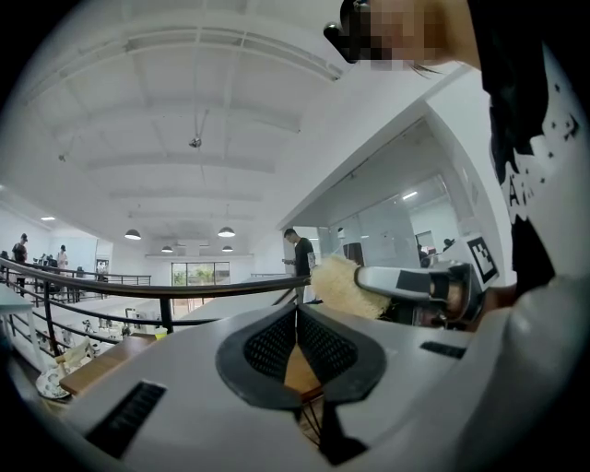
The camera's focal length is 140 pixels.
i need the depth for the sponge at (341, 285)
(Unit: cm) Around 13.6 centimeters
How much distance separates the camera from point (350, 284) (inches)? Around 5.2 inches
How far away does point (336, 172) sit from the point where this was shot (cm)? Around 167.0 centimeters
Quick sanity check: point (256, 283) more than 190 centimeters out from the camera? No
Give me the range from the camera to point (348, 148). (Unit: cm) Around 137.3 centimeters
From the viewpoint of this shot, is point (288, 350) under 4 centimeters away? No
